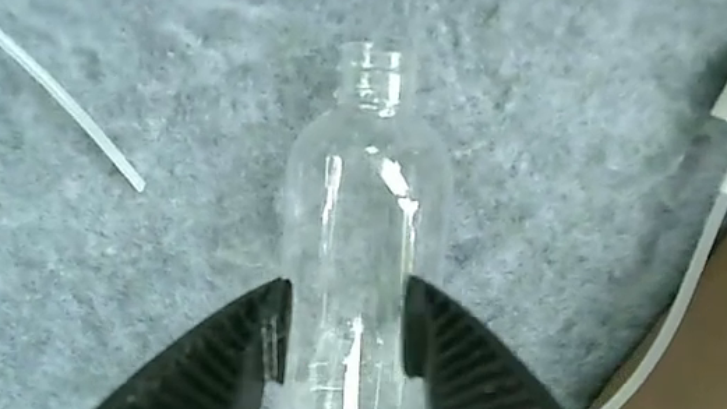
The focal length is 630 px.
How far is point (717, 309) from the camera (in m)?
0.172
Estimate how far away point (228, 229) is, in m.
0.180
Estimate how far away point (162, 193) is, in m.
0.175
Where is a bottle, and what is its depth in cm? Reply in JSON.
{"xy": [370, 169], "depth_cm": 16.1}
